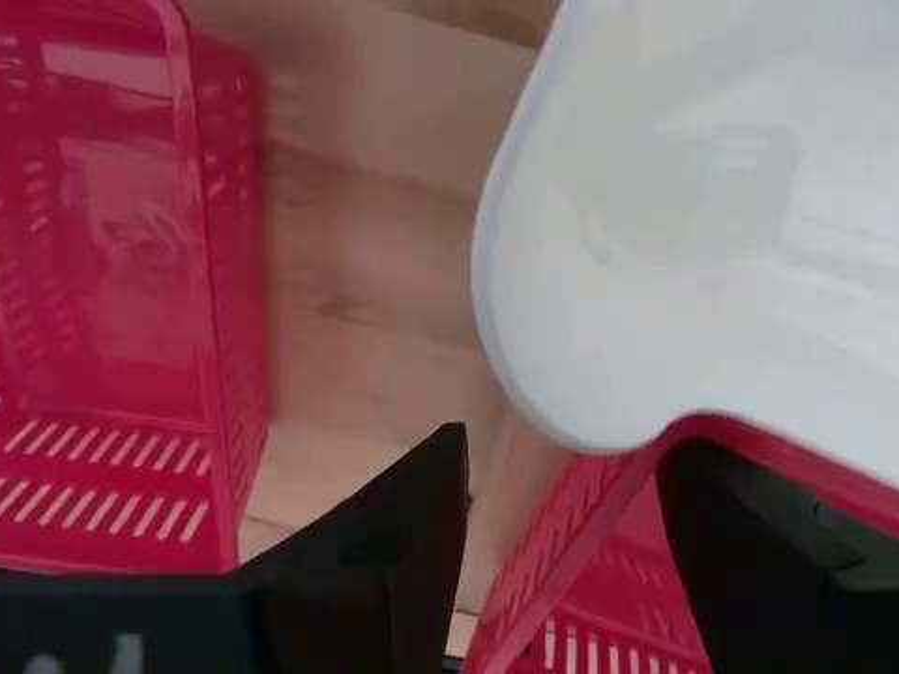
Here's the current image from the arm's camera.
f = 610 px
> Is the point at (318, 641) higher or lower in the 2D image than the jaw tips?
In the 2D image, the point at (318, 641) appears lower than the jaw tips.
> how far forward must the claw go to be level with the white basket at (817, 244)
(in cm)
Measured along the approach axis, the fingertips are short of the white basket at (817, 244) by 7.8 cm.
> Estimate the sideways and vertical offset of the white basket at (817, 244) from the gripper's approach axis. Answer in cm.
The in-plane displacement from the gripper axis to the white basket at (817, 244) amounts to 7.7 cm right and 2.1 cm up.
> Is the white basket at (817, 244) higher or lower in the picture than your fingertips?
In the picture, the white basket at (817, 244) appears higher than the fingertips.
